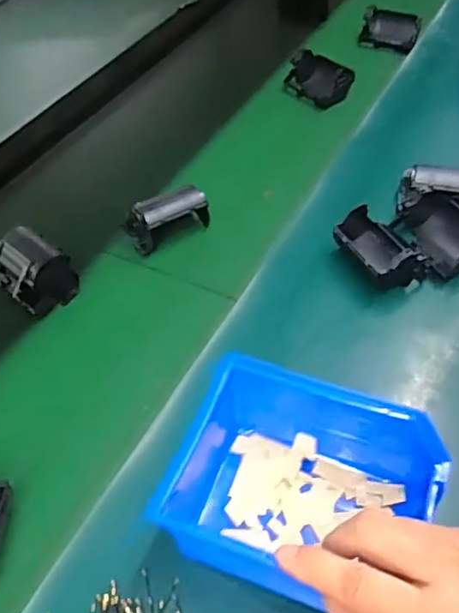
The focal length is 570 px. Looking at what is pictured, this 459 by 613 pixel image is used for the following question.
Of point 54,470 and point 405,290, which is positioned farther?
point 405,290

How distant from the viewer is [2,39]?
2.996 ft

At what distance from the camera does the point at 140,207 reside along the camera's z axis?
1.634 ft

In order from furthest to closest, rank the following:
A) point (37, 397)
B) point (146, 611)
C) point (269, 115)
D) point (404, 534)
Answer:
1. point (269, 115)
2. point (37, 397)
3. point (146, 611)
4. point (404, 534)

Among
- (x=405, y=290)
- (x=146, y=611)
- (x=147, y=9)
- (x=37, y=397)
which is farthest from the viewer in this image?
(x=147, y=9)

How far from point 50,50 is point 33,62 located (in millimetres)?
36

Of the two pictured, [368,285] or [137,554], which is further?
[368,285]

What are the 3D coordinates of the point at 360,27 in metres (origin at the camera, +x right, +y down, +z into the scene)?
(0.176, -0.371, 0.769)

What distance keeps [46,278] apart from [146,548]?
0.232 m

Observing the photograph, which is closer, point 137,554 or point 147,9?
point 137,554

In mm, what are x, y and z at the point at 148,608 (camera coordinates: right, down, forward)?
(-45, 167, 313)

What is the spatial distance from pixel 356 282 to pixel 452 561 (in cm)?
27.5

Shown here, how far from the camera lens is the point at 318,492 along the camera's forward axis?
35.1 cm

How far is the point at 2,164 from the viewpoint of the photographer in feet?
1.983

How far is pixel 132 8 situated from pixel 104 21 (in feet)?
0.197

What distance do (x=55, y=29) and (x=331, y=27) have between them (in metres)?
0.468

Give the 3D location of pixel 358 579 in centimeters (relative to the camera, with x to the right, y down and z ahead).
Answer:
(5.2, 11.0, 22.8)

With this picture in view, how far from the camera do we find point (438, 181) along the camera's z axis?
1.592ft

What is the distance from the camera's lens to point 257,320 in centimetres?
44.5

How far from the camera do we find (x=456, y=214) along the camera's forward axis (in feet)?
1.616

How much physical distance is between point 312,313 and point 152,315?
129 mm

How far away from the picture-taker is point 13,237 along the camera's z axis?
48.5 centimetres

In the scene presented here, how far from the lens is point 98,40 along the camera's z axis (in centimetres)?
101.8
